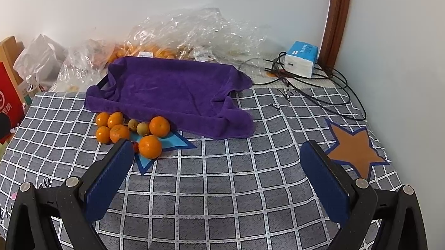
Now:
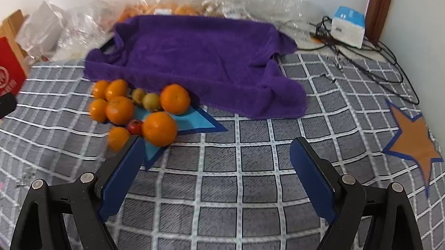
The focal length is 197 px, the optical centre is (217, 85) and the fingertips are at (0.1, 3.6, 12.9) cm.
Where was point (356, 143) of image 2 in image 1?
[291, 153]
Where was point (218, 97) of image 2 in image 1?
[188, 124]
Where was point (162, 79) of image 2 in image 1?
[149, 112]
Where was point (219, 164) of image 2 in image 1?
[190, 169]
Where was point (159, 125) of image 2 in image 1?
[149, 144]
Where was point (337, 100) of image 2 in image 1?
[279, 123]
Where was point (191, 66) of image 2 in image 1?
[168, 101]
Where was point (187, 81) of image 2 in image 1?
[167, 114]
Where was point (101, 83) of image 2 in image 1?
[102, 114]
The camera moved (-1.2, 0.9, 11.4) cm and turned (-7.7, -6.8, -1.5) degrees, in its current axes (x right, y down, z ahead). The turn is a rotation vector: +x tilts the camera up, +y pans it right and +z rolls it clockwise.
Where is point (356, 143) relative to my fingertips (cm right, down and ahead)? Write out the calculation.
Match in image 1: (291, 153)
Lens distortion: too large to triangulate
Depth by eye: about 20.2 cm
Right of the camera: about 18.1 cm
Down from the camera: about 7.6 cm
Offset = (right, down, depth) - fingertips = (18.1, 7.6, 20.2) - (0.1, 3.6, 12.9) = (18.0, 4.0, 7.3) cm
Between the fingers? no
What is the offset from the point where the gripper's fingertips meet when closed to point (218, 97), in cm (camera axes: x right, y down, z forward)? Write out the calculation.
Match in image 1: (188, 124)
Lens distortion: small
Without the rotation = (188, 124) rotated by (7.7, 6.8, 1.5) degrees = (211, 96)
Shift in x = 211 - 218 = -7 px, too small to triangulate
Depth by eye: about 26.0 cm
Right of the camera = (x - centre x) * depth / focal length = (218 - 217) * 26.0 / 197 = 0.1 cm
Down from the camera = (y - centre y) * depth / focal length = (97 - 85) * 26.0 / 197 = 1.6 cm
Offset = (right, down, depth) - fingertips = (0.1, 1.6, 26.0) - (0.1, 3.6, 12.9) = (0.0, -2.0, 13.1) cm
Between the fingers? no
